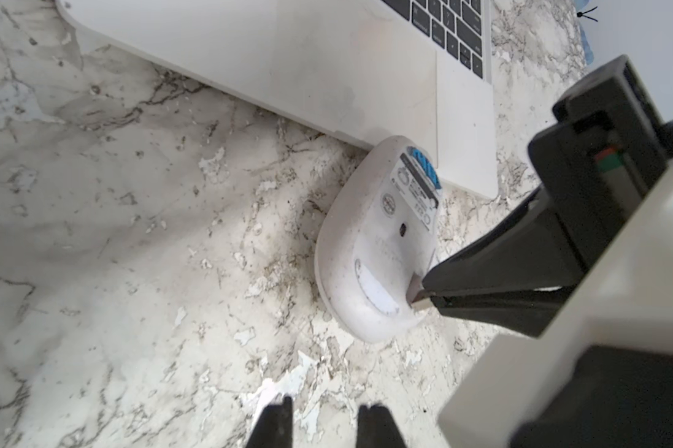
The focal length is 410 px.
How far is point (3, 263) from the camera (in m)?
0.124
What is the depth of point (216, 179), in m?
0.175
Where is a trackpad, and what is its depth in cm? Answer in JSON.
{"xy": [353, 72], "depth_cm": 23.4}
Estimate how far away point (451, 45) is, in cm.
31.7
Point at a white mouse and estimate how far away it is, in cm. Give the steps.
Position in the image: (377, 235)
Endpoints: (358, 338), (396, 136)
Size in the image = √((396 − 358)² + (338 − 136)²) = 206 px
Physical size ≈ 9.7 cm
Distance = focal length × physical size / size in the image = 410 × 9.7 / 206 = 19.3 cm
